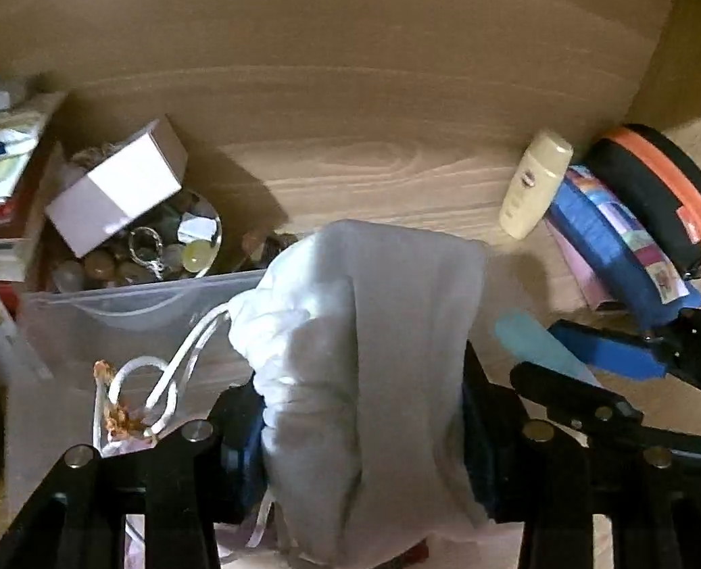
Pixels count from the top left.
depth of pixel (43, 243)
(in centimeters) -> It's roughly 17.6 cm from the lens.
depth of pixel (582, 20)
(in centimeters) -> It's roughly 25.2 cm from the lens.
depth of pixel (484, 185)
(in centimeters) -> It's roughly 36.8 cm from the lens.
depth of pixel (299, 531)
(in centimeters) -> It's roughly 8.6 cm from the lens.
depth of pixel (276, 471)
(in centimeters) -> It's roughly 8.5 cm from the lens.
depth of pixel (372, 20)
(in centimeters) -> It's roughly 22.1 cm from the lens.
